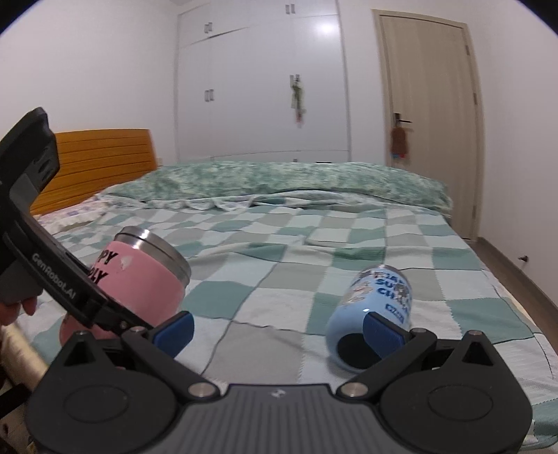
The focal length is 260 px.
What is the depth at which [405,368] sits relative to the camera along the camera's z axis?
65 mm

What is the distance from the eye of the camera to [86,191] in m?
1.396

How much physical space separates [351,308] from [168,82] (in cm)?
289.2

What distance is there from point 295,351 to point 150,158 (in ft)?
7.618

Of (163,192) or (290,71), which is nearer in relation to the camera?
(163,192)

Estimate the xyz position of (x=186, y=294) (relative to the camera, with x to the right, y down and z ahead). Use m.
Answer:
(-0.157, 0.071, 0.403)

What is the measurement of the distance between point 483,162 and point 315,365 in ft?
7.778

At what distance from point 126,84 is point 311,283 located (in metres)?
2.385

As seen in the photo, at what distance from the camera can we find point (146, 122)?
6.471 ft

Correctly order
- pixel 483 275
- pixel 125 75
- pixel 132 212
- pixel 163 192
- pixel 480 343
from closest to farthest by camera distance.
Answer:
pixel 480 343, pixel 483 275, pixel 132 212, pixel 163 192, pixel 125 75

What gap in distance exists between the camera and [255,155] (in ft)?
7.398

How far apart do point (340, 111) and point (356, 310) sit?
2.120m

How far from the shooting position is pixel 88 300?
11.1cm

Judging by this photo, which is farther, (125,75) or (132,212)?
(125,75)

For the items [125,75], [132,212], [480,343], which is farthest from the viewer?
[125,75]

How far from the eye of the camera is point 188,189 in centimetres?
123.4

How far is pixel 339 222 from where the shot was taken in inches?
30.46

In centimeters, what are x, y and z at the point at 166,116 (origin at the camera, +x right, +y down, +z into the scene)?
(-117.8, -138.5, 220.7)

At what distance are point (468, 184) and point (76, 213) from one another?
9.109 feet

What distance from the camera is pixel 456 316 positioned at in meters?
0.278

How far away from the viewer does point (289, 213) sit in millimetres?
895

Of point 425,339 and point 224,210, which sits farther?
point 224,210

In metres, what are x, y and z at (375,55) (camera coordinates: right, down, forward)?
(0.791, -1.656, 1.617)
